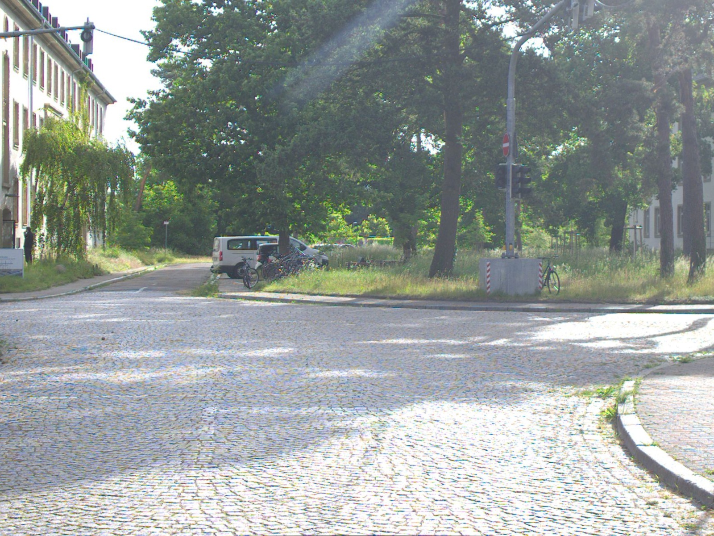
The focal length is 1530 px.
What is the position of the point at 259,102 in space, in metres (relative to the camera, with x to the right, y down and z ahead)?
(-3.57, -6.05, 56.32)

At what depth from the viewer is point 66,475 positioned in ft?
32.9

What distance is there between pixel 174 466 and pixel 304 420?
2799 mm

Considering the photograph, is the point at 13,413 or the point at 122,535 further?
the point at 13,413

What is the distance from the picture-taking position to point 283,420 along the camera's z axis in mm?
12990

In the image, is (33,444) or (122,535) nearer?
(122,535)

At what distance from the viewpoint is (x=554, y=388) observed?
1661 cm

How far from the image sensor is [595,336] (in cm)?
2586

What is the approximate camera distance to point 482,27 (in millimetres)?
44845

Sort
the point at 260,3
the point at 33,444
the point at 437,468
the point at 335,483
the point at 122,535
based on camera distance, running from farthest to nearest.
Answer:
the point at 260,3 > the point at 33,444 > the point at 437,468 > the point at 335,483 > the point at 122,535

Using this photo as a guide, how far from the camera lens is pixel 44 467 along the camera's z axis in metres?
10.4

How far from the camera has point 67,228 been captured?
2675 inches

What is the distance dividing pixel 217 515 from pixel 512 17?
40993 millimetres

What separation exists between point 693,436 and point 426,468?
2611 mm

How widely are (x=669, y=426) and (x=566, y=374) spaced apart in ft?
19.2

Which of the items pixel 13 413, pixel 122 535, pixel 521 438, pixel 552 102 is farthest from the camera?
pixel 552 102

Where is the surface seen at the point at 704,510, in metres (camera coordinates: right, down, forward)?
(2.11, 1.46, 9.31)

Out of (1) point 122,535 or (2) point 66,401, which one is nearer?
(1) point 122,535

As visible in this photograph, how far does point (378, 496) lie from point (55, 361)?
1071 centimetres

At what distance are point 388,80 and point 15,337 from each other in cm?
2042

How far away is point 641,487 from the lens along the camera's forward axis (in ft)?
33.1

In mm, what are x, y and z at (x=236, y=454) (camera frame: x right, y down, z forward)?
(-859, 1325, 10918)

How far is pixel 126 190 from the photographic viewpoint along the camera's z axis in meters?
68.1
